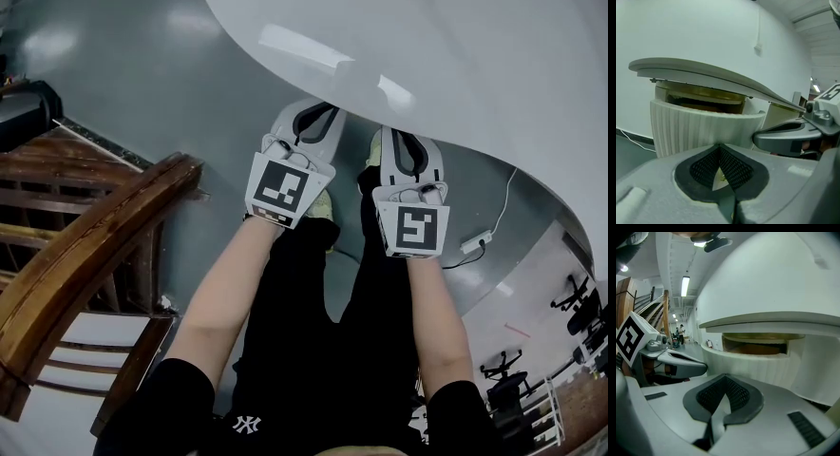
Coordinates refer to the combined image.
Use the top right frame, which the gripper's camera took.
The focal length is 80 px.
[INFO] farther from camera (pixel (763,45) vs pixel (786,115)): pixel (763,45)
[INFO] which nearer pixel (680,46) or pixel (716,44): pixel (680,46)
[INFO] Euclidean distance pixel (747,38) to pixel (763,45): 22.9 cm
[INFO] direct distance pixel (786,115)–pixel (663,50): 118.3 cm
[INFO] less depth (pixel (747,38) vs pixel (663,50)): pixel (663,50)
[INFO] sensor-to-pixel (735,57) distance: 67.2 cm
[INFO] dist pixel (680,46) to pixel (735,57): 53.6 cm
